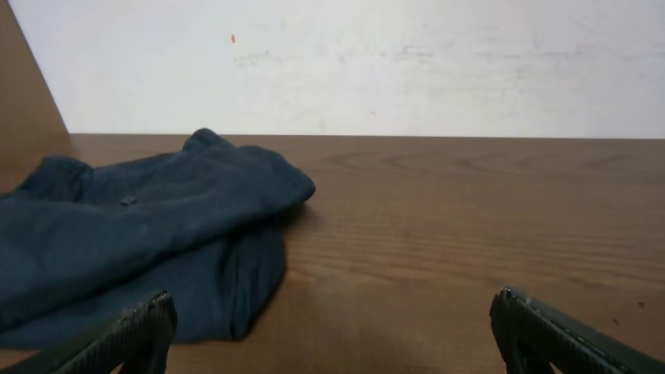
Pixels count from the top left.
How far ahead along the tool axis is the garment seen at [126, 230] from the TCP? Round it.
14 cm
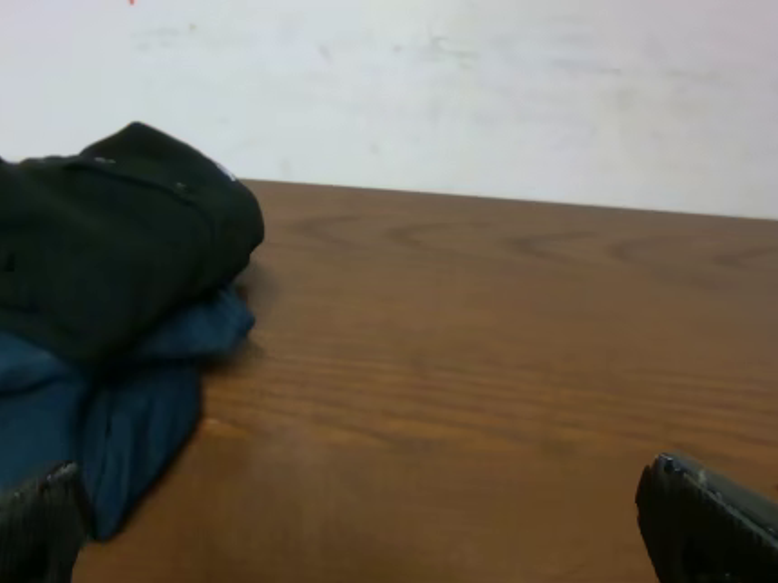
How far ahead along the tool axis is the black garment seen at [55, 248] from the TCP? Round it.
17 cm
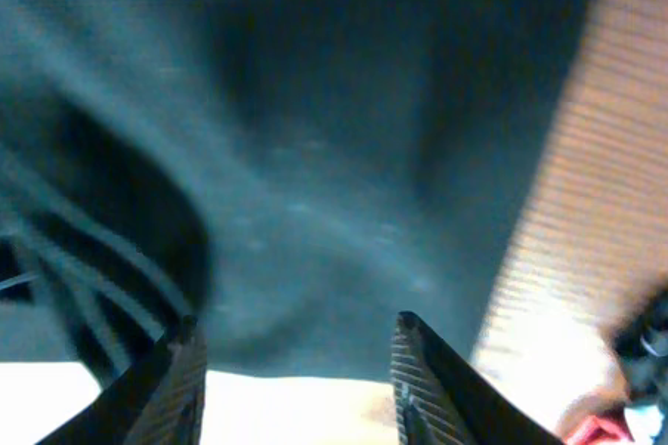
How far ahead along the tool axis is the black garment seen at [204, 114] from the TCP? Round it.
6 cm
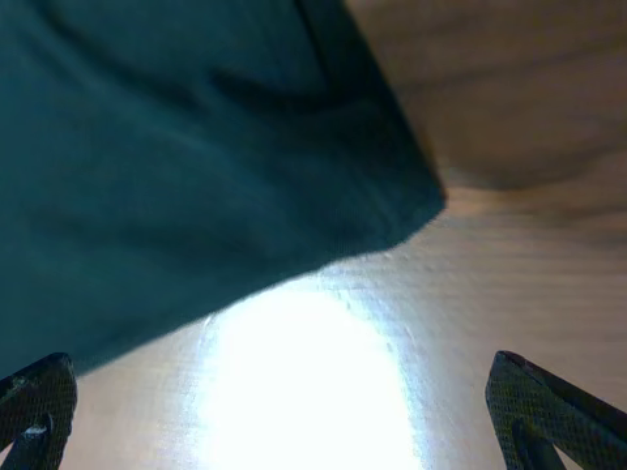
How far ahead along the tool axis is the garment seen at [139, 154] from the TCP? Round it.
10 cm
